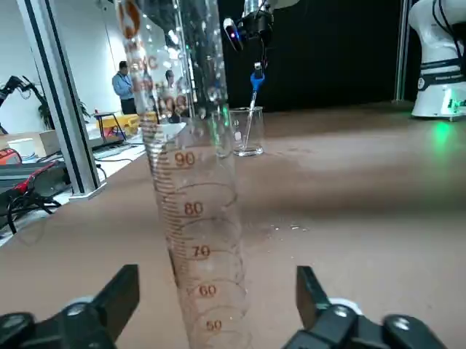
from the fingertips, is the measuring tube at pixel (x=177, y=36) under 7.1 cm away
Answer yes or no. No
